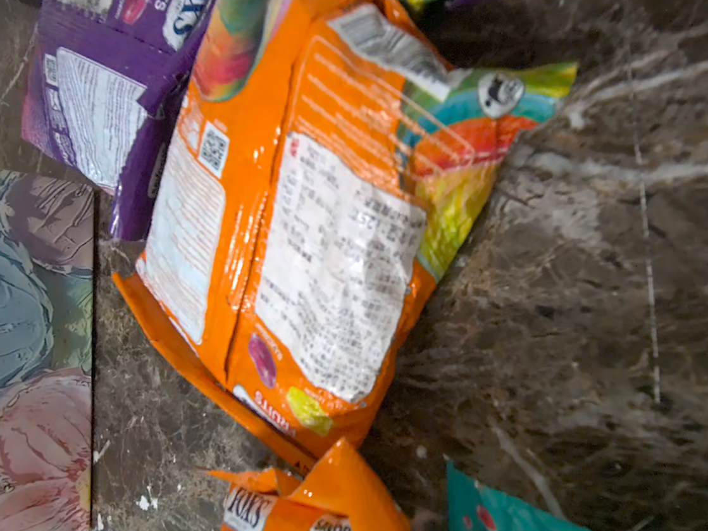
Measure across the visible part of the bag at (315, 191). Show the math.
Physical size ≈ 13.8 cm
Opposite edges: (214, 400), (404, 9)
Apparent size = sqrt((404 - 214)^2 + (400 - 9)^2) = 435 px
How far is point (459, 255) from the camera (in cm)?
13.0
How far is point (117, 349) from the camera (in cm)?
25.4
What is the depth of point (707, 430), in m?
0.096
